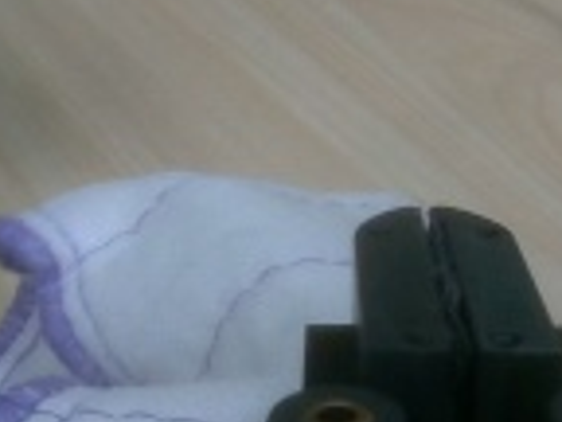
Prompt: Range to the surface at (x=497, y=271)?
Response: The image puts the surface at (x=497, y=271) at a depth of 91 mm.

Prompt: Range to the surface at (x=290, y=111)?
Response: The image puts the surface at (x=290, y=111) at a depth of 275 mm.

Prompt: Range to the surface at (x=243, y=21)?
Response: The image puts the surface at (x=243, y=21) at a depth of 310 mm.

